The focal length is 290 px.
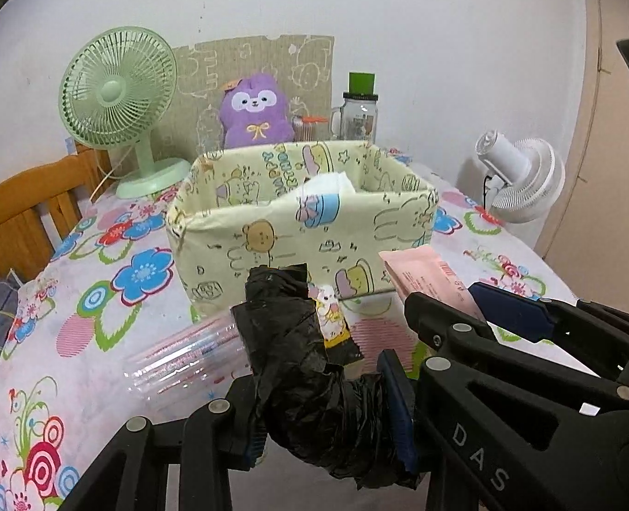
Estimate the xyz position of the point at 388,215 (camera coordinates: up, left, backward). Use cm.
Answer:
(2.8, -5.1, -19.1)

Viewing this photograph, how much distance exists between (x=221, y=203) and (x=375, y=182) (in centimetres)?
17.1

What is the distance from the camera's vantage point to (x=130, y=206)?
1.370 feet

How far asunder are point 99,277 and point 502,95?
1.086 meters

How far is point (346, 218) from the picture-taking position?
0.608 feet

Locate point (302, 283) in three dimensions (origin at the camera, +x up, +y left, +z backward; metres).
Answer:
(-0.009, 0.004, -0.093)

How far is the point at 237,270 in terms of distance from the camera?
0.190 m

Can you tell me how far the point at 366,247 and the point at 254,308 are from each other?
0.135 meters

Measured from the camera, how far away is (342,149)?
12.00 inches

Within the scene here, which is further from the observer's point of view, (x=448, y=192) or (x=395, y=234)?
(x=448, y=192)

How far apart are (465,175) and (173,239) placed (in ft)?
2.988

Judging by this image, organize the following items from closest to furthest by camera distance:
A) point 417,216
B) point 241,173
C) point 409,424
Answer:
point 409,424
point 417,216
point 241,173

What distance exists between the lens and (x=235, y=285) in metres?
0.197

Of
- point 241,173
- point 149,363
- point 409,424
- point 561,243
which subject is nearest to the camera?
point 409,424

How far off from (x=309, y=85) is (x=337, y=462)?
2.264 feet

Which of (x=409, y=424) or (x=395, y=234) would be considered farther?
(x=395, y=234)

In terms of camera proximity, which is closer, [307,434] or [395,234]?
[307,434]

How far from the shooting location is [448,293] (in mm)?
138

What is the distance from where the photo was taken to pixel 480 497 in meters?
0.032

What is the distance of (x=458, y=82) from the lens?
62.7cm

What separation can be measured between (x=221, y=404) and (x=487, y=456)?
6.8 centimetres

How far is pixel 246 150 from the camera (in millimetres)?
284

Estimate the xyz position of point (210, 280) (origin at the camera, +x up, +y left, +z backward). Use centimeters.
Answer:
(-1.6, 7.2, -18.9)
